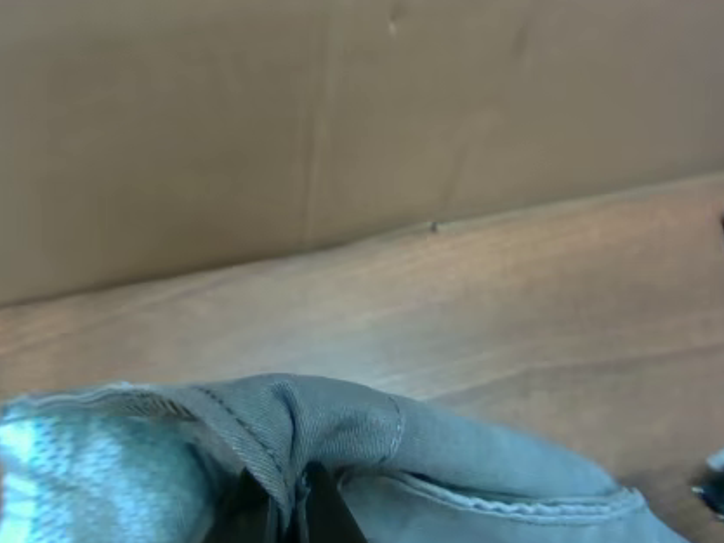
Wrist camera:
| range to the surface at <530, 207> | 60.5 centimetres |
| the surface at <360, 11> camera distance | 32.9 centimetres |
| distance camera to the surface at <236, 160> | 40.7 centimetres |
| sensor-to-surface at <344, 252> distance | 54.9 centimetres |
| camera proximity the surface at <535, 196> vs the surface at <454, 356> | The surface at <454, 356> |
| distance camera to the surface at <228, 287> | 51.4 centimetres |
